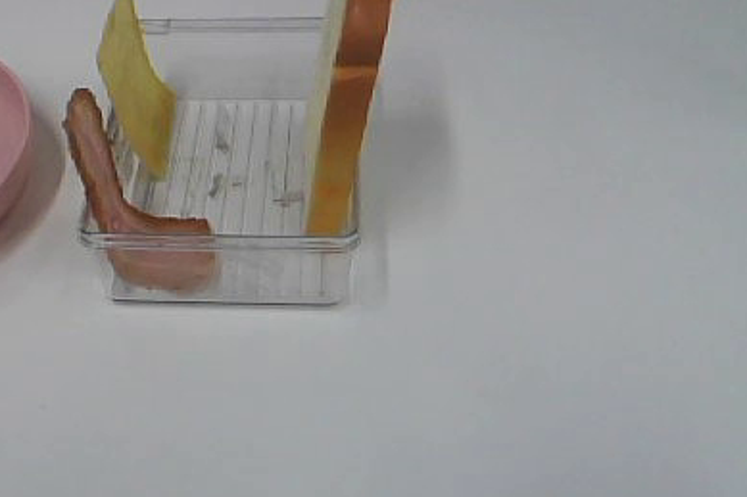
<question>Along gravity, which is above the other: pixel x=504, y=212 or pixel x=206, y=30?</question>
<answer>pixel x=206, y=30</answer>
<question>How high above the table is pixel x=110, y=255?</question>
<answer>about 3.2 cm</answer>
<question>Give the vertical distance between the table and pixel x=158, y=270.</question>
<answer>about 2.3 cm</answer>
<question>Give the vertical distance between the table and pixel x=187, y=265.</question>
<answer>about 2.6 cm</answer>
